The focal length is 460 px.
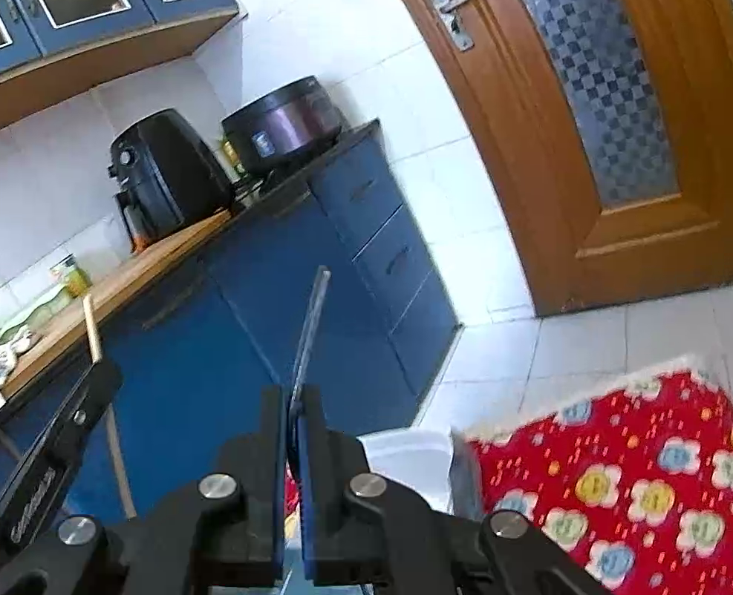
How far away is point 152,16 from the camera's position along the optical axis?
3.130 feet

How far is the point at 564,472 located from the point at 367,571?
343 mm

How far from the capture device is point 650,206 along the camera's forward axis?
3.570 ft

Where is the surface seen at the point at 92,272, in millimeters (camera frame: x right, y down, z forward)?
(-726, -64, 1058)

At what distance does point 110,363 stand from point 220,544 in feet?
0.588

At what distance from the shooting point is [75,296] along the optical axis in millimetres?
937

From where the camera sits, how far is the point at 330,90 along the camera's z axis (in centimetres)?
132.5

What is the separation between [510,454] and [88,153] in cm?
127.8

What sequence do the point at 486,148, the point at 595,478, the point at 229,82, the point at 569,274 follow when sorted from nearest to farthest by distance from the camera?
the point at 595,478, the point at 486,148, the point at 569,274, the point at 229,82

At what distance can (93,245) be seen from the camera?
3.518 feet

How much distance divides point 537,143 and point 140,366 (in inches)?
43.35

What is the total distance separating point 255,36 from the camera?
1.293 meters

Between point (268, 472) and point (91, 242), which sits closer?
point (268, 472)

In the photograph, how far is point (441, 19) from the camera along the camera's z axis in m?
1.037

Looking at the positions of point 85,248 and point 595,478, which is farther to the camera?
point 85,248

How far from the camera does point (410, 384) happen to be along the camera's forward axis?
4.352 ft

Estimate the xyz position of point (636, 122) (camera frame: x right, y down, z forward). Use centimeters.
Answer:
(73.8, -44.3, 99.0)

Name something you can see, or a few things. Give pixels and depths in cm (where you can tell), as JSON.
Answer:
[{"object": "red flowered cloth", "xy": [649, 501], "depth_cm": 28.0}, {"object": "thin dark metal utensil handle", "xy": [313, 323]}, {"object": "chopstick", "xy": [92, 331]}, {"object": "basket", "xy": [415, 461], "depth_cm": 37.5}]
